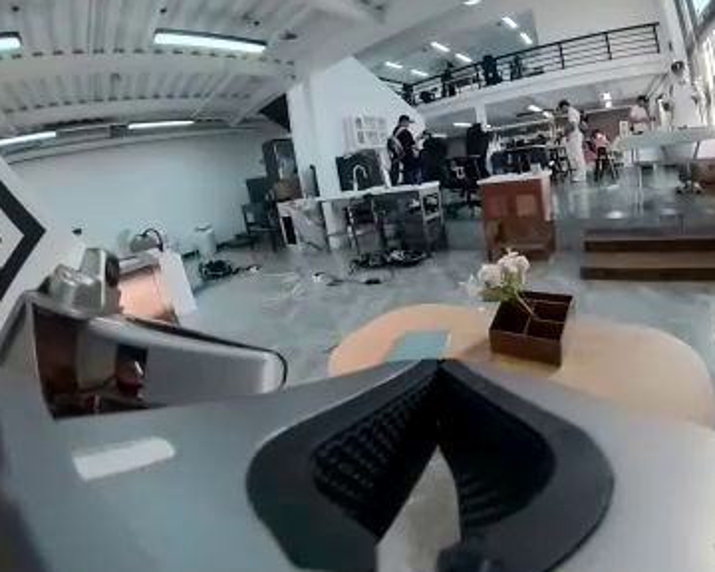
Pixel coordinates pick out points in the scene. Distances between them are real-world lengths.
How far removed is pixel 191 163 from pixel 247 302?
12.063ft

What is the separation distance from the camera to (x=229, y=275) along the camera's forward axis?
425.5 centimetres

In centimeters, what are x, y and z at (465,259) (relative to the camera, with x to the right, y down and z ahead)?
(104.8, -24.0, 280.1)

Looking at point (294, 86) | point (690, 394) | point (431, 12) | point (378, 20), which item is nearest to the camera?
point (690, 394)

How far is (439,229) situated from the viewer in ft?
10.579

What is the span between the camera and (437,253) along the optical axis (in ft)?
10.321

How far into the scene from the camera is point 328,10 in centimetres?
221.7

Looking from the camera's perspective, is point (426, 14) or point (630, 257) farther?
point (426, 14)

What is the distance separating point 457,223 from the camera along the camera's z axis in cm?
320.8

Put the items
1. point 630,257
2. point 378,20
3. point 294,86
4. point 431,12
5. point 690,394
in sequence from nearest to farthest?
point 690,394 → point 630,257 → point 431,12 → point 378,20 → point 294,86

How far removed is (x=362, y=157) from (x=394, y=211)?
1.149 metres

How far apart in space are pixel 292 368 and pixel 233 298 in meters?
1.756

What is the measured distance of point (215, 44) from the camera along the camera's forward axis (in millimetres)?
2346

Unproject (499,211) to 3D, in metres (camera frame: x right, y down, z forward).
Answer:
(1.214, -0.619, 2.322)

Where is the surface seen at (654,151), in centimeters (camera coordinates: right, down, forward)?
(292.0, -121.5, 181.7)

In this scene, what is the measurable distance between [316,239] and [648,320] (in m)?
4.133

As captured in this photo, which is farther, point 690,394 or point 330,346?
point 330,346

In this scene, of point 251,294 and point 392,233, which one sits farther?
point 392,233

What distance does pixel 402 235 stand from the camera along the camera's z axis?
11.434ft

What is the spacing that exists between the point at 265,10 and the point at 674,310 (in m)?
4.285

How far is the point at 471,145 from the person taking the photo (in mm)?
3174

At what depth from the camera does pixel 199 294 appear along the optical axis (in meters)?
3.646

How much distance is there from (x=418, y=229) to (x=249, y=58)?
3.274 metres
